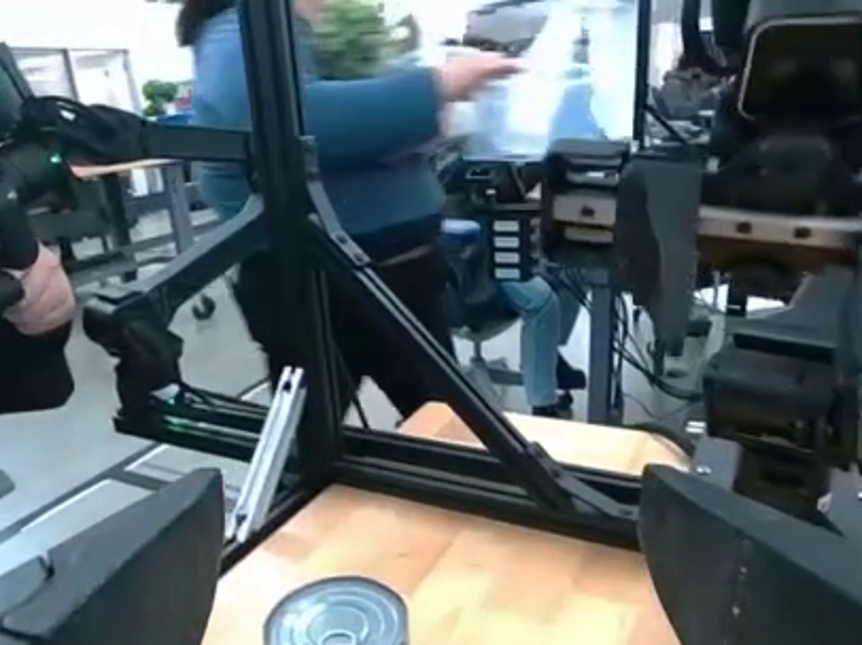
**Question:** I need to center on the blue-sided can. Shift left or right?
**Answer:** left

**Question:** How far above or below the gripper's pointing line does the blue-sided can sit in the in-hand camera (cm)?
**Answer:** down by 22.0 cm

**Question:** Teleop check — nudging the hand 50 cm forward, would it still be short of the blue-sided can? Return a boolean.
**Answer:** false

